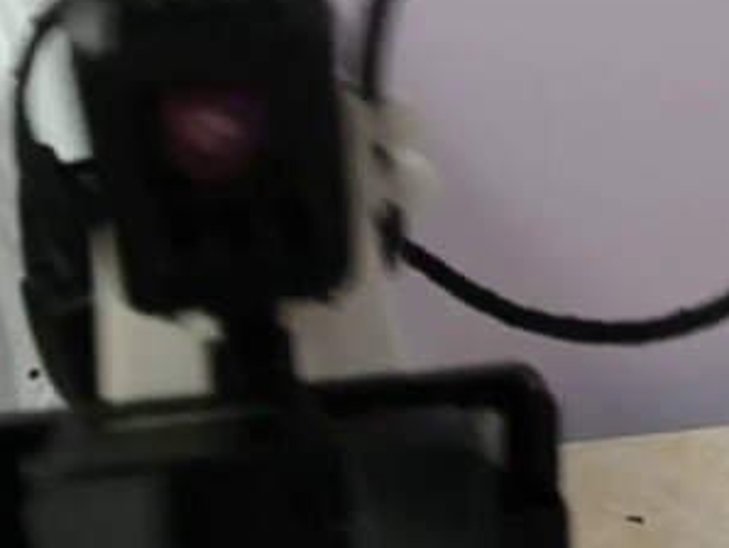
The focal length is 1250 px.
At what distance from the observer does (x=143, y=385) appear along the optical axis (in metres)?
0.210

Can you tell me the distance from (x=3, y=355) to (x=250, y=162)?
2.310 feet

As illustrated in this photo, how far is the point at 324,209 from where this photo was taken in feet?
0.560

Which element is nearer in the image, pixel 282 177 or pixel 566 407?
pixel 282 177

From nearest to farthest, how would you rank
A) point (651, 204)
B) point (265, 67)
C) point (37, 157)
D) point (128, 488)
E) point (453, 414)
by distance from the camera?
point (265, 67), point (128, 488), point (453, 414), point (37, 157), point (651, 204)

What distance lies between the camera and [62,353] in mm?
321

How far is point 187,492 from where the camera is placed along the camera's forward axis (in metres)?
0.188

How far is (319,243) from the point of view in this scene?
174 mm

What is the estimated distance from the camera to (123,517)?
0.180 m

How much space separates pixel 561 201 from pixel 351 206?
615 millimetres

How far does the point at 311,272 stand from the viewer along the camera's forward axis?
0.176m

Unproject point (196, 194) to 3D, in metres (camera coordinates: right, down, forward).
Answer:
(-0.022, -0.011, 0.167)

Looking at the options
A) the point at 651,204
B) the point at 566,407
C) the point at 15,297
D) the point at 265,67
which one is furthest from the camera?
the point at 566,407

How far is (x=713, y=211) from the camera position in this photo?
0.774 metres

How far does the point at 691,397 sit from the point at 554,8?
289mm

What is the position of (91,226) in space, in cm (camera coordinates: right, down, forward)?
(-7.4, -1.3, 33.7)

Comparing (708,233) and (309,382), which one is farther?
(708,233)

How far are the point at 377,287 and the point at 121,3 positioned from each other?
0.083 m

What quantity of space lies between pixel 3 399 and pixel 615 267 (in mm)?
421

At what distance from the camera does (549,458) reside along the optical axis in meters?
0.213

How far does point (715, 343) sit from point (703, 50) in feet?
0.669

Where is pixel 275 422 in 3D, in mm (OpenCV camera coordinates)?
(-14, 24, 202)

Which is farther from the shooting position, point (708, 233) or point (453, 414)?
point (708, 233)
